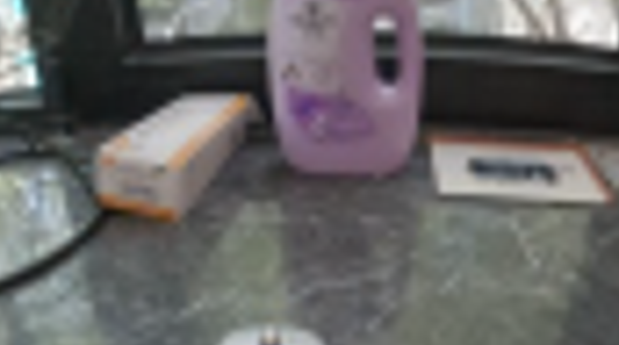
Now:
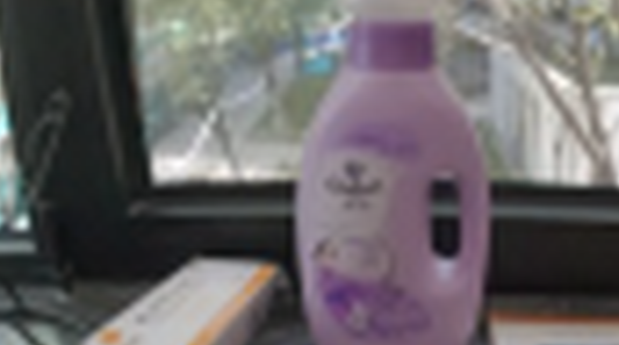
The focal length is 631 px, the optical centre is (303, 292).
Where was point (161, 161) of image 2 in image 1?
[150, 26]
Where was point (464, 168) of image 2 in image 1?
[401, 11]
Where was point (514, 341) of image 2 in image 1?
[449, 153]
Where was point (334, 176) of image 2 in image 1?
[297, 13]
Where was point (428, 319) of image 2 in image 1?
[374, 127]
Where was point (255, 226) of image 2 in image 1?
[232, 67]
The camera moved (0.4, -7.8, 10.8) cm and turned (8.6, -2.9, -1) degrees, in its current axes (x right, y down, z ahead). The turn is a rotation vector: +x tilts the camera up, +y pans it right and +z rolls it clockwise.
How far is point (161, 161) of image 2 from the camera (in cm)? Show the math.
Same point in image 1: (150, 26)
Lens distortion: too large to triangulate
Depth ≈ 56.9 cm
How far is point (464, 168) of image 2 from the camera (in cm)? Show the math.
Same point in image 1: (401, 11)
Lens distortion: too large to triangulate
Depth ≈ 38.0 cm
